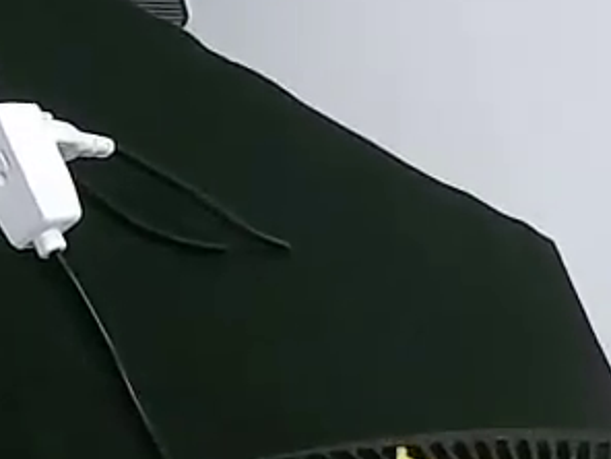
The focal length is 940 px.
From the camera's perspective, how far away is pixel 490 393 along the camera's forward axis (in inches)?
18.18

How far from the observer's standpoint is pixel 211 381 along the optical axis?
33.9 cm

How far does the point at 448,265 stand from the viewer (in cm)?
49.4

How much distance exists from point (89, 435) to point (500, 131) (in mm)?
666

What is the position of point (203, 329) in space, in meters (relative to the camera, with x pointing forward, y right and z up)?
(0.349, -0.038, -0.037)

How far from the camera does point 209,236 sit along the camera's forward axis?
0.38 meters

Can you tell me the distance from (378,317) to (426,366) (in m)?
0.03

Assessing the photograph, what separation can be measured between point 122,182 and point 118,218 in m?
0.02

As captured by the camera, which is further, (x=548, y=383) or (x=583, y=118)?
(x=583, y=118)

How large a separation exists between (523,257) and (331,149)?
0.16m

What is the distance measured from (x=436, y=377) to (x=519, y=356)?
81 mm

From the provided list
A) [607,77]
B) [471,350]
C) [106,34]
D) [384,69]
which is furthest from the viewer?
[384,69]

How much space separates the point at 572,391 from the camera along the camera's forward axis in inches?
20.49

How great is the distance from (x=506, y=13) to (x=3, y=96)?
2.145 feet

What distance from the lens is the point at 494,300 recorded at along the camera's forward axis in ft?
1.67

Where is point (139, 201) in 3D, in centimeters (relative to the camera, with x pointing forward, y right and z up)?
(36.1, -6.3, 1.0)

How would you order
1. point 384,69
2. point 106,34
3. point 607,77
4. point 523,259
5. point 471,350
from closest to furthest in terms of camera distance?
point 106,34 < point 471,350 < point 523,259 < point 607,77 < point 384,69

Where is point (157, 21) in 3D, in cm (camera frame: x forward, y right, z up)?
(42.5, -6.5, 9.1)

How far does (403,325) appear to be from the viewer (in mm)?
439

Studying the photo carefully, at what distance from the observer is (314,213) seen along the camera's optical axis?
0.43 metres

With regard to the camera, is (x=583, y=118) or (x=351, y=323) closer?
(x=351, y=323)

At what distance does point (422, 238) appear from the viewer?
48.9 cm

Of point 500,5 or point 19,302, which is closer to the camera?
point 19,302
